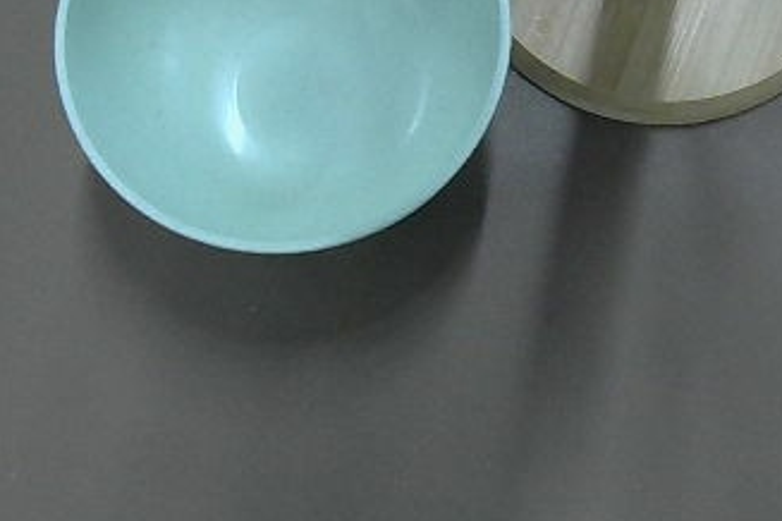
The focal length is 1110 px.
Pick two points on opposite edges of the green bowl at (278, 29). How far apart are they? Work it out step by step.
Real size ≈ 13.4 cm
Edge pixels: (56, 39), (508, 39)
Size in the image = 508 − 56 = 452 px
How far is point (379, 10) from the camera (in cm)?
37.4
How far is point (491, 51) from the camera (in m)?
0.334
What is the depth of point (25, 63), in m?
0.386
